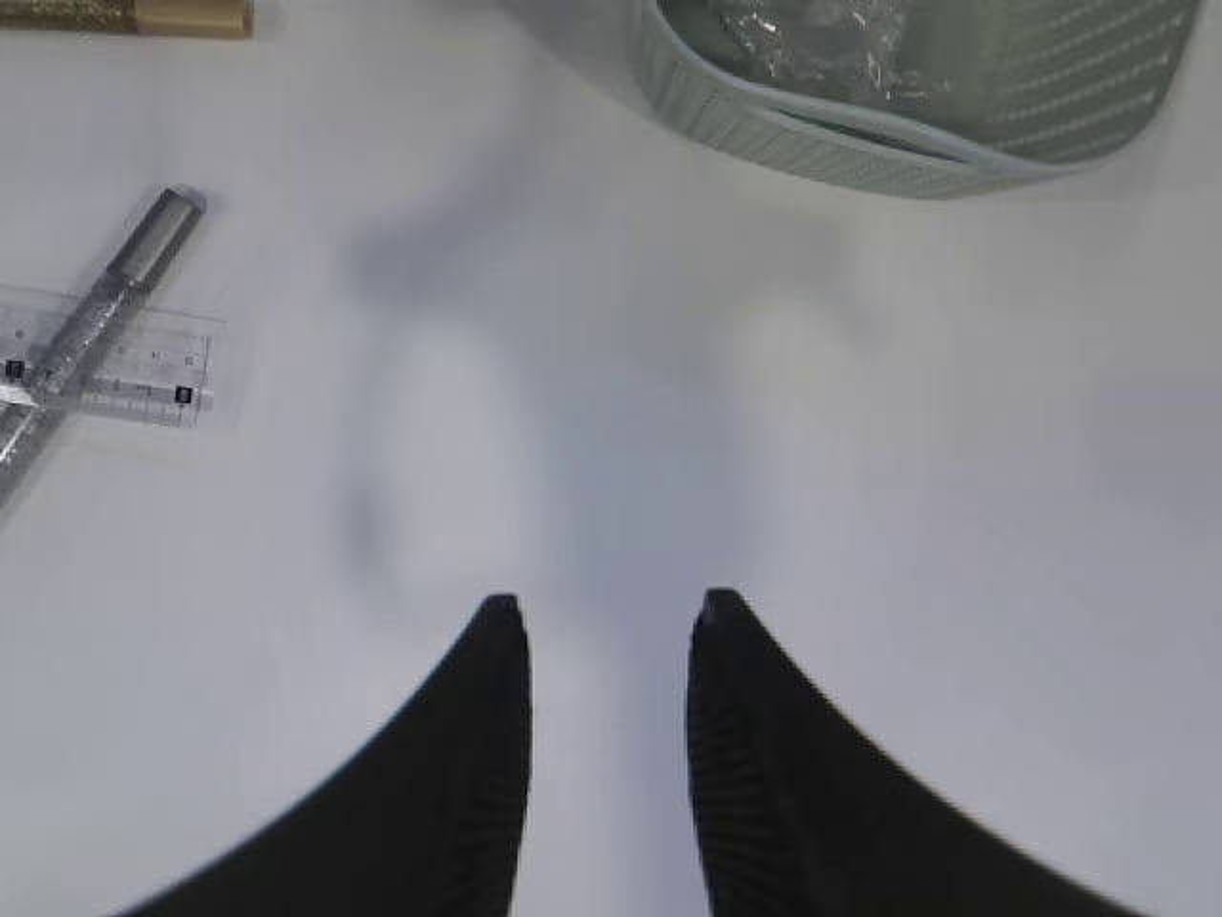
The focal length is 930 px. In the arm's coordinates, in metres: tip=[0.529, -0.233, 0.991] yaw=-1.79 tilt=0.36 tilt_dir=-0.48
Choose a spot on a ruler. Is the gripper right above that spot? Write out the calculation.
Ruler: at (155, 377)
Going straight down, the gripper lands at: (538, 454)
Gap right in the image ≈ -0.122 m
Gap up in the image ≈ 0.026 m
Image right, in the arm's axes = (cos(yaw), sin(yaw)) = (cos(-1.79), sin(-1.79)) = (-0.217, -0.976)
Image up, in the arm's axes = (-sin(yaw), cos(yaw)) = (0.976, -0.217)
Move = gap right × image right + gap up × image up = -0.122 × (-0.217, -0.976) + 0.026 × (0.976, -0.217) = (0.052, 0.113) m
Goal = tip + move = (0.529, -0.233) + (0.052, 0.113) = (0.581, -0.120) m
Length of the move = √(0.052² + 0.113²) = 0.124 m
Lined up (within 0.02 m)? 0.124 ≥ 0.02, so no
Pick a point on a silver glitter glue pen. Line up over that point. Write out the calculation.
Silver glitter glue pen: at (73, 354)
Going straight down, the gripper lands at: (538, 454)
Gap right in the image ≈ -0.143 m
Gap up in the image ≈ 0.034 m
Image right, in the arm's axes = (cos(yaw), sin(yaw)) = (cos(-1.79), sin(-1.79)) = (-0.217, -0.976)
Image up, in the arm's axes = (-sin(yaw), cos(yaw)) = (0.976, -0.217)
Move = gap right × image right + gap up × image up = -0.143 × (-0.217, -0.976) + 0.034 × (0.976, -0.217) = (0.064, 0.132) m
Goal = tip + move = (0.529, -0.233) + (0.064, 0.132) = (0.593, -0.101) m
Length of the move = √(0.064² + 0.132²) = 0.147 m
Lined up before moving (within 0.02 m)? 0.147 ≥ 0.02, so no
